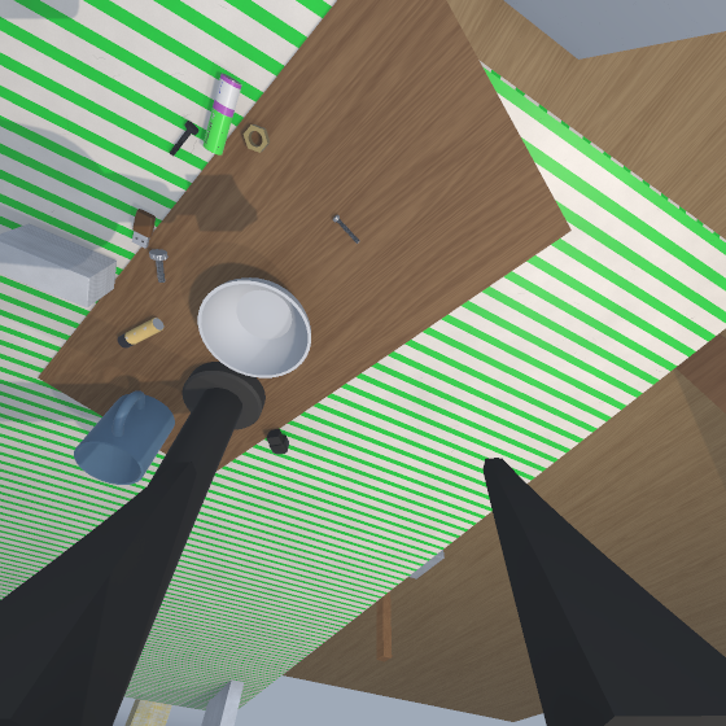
1. Estimate how much forward motion is left before the fingertips draw level with the bolt at (184, 136). Give it in inches.
9.8
2. how much to nudge the hand left or right for the nut
Give it in inches. Count left as positive.
+3.1
3. Would you say the bolt at (348, 231) is less than 20 inches from the gripper's fingertips?
Yep
4. Does reaching the plug at (143, 228) mean moving the hand left or right?
left
5. Is the battery at (222, 114) positioned less than 4 inches from the arm's fingertips?
Nope
